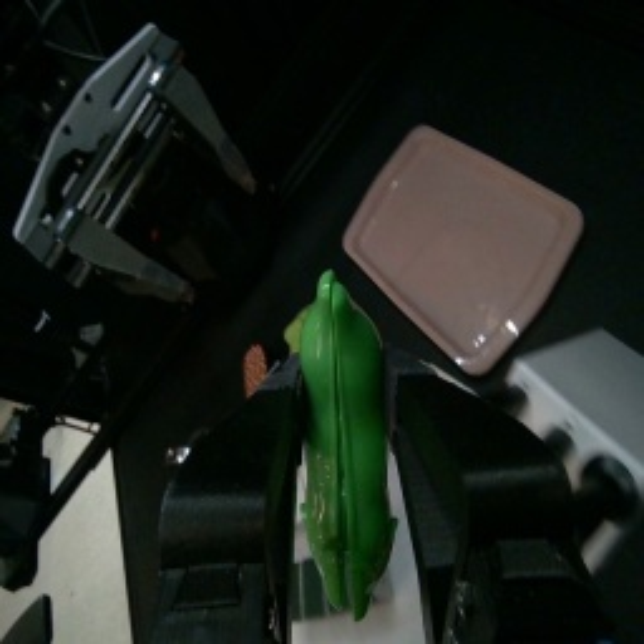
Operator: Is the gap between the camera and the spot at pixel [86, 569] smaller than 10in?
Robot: no
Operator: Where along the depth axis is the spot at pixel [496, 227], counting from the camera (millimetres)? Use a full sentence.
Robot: In this image, the depth of the spot at pixel [496, 227] is roughly 403mm.
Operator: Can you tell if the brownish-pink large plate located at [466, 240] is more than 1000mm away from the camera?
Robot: no
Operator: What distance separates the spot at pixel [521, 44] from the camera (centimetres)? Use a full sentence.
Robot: Looking through the camera, the spot at pixel [521, 44] is about 47.1cm away.
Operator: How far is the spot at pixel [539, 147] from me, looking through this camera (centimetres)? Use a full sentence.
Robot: The distance from the camera to the spot at pixel [539, 147] is 41.4cm.
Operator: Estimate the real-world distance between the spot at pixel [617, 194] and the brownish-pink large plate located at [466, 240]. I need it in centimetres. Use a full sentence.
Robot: Between the spot at pixel [617, 194] and the brownish-pink large plate located at [466, 240], the distance is 13.3cm.
